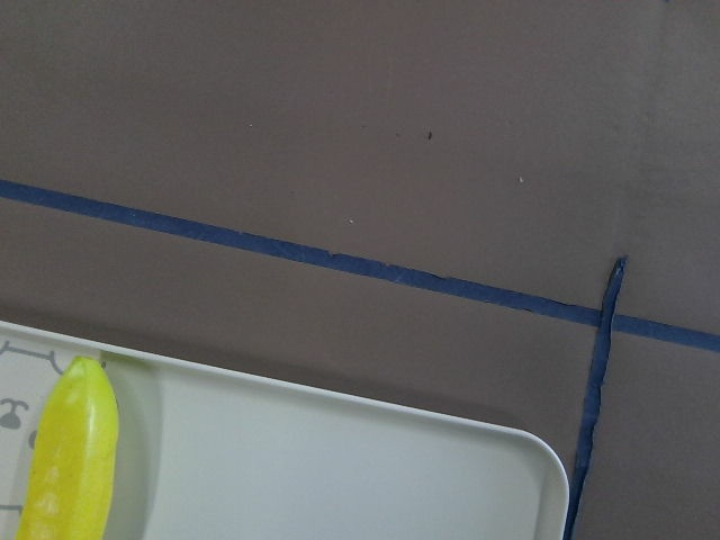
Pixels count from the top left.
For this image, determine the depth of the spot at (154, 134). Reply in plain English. I'd say 12.1 inches.
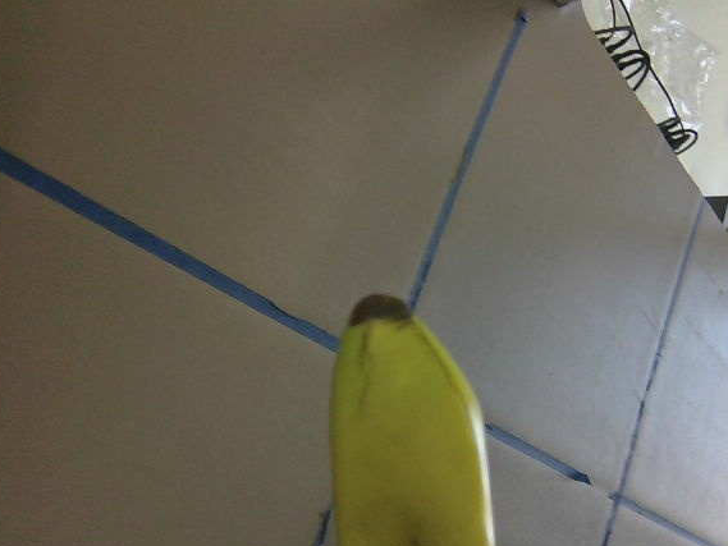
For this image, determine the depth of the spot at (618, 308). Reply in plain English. I'd say 25.8 inches.
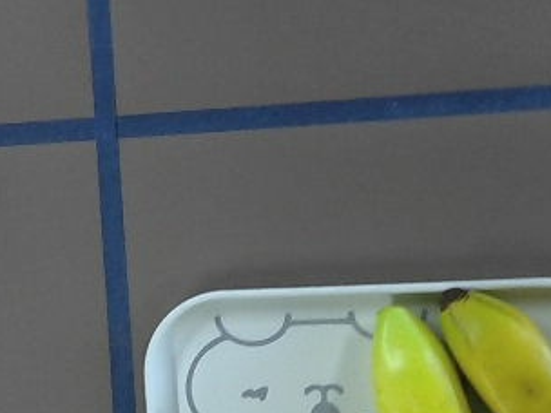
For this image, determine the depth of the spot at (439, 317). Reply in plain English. I'd say 13.5 inches.
